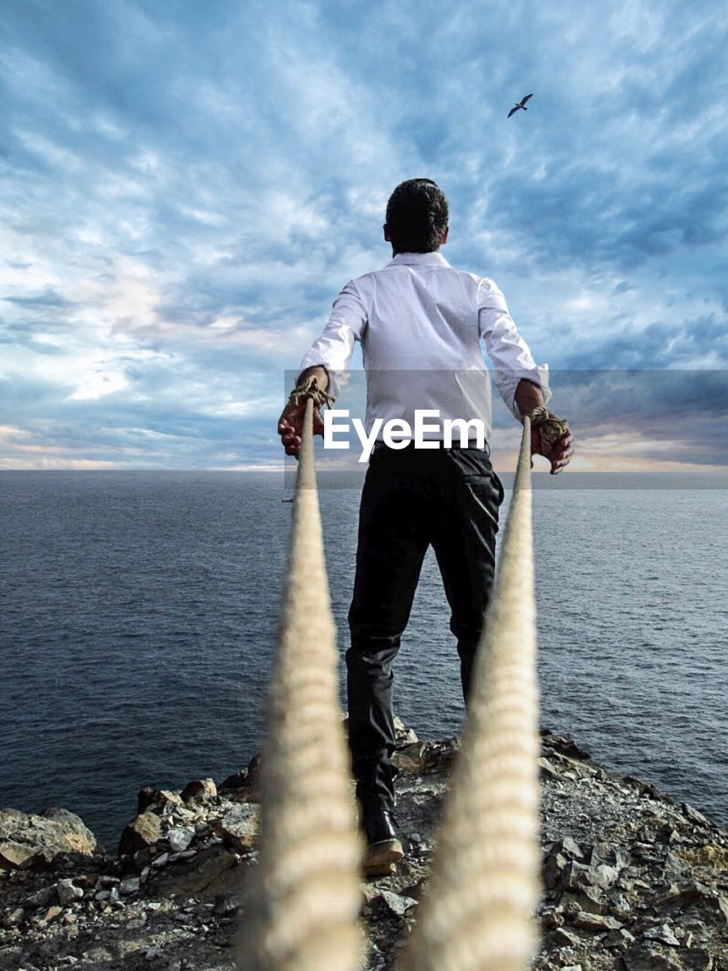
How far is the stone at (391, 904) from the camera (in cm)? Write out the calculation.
Edges: (368, 892), (414, 908)
Physical size ≈ 34.3 cm
Size in the image = √((414 - 368)² + (908 - 892)²) = 49 px
Focal length ≈ 710 px
Distance from the camera = focal length × physical size / size in the image = 710 × 34.3 / 49 = 497.0 cm
